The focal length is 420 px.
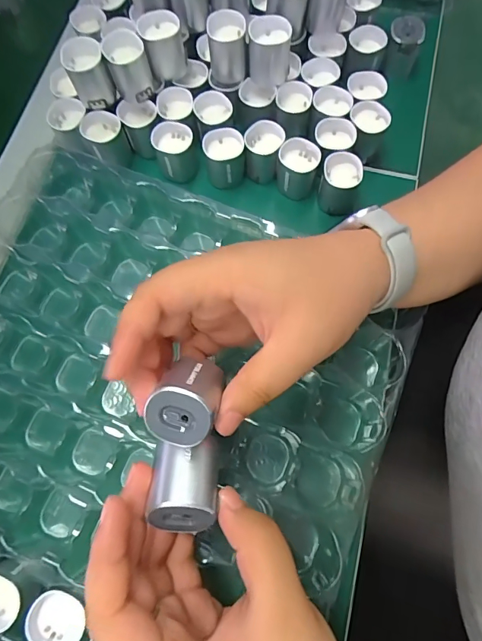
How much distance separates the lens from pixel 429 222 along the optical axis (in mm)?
232

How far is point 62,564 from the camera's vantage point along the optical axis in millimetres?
237

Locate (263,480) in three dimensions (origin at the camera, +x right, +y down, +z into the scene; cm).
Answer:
(1.5, 10.5, 27.5)

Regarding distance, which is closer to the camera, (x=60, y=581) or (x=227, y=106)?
(x=60, y=581)

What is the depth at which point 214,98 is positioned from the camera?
331 millimetres

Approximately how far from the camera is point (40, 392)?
0.978 feet

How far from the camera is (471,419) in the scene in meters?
0.198

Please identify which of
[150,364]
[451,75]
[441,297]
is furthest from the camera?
[451,75]

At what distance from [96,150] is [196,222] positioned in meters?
0.093

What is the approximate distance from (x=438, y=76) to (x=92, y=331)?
1.326 meters

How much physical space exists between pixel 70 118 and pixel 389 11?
314 millimetres

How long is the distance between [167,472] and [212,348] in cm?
7.7

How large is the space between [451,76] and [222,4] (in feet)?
3.831

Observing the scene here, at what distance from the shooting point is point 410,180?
0.342 meters

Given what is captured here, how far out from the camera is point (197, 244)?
0.333m

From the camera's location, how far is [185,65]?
33.7 cm

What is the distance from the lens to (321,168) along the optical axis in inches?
12.27

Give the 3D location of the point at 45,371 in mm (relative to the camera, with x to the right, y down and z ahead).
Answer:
(-138, 37, 305)

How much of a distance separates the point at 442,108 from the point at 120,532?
1.443 metres

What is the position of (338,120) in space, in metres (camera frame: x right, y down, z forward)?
(0.073, -0.150, 0.318)

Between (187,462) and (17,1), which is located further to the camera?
(17,1)

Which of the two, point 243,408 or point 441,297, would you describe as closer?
point 243,408

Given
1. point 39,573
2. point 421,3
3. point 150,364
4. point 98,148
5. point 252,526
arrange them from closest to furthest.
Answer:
point 252,526
point 150,364
point 39,573
point 98,148
point 421,3
